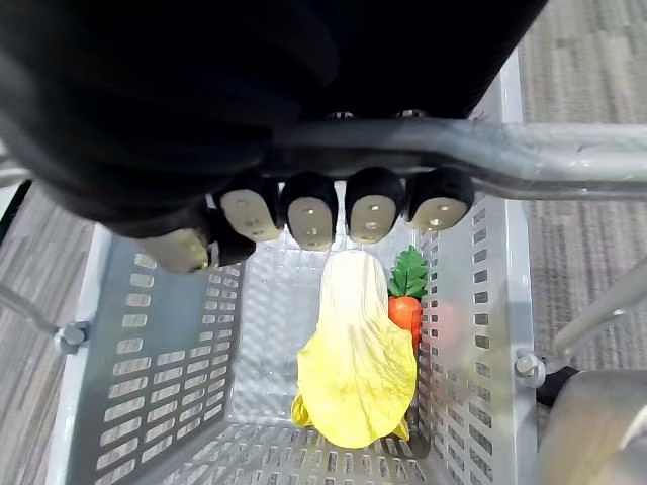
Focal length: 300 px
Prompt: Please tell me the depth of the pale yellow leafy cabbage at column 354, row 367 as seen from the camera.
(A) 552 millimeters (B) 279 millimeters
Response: (B) 279 millimeters

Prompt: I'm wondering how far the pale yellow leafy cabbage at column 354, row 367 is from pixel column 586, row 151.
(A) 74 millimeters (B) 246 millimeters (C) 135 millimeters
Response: (B) 246 millimeters

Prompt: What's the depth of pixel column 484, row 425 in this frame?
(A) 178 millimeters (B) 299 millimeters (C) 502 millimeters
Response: (A) 178 millimeters

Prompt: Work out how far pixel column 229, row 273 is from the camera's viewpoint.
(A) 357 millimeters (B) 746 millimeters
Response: (A) 357 millimeters

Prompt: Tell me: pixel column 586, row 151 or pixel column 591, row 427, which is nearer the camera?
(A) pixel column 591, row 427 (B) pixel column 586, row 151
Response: (B) pixel column 586, row 151

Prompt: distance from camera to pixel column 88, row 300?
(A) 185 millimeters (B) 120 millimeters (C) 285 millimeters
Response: (A) 185 millimeters

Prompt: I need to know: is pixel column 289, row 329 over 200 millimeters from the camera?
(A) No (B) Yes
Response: (B) Yes

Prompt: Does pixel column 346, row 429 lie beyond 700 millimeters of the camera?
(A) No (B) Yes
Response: (A) No

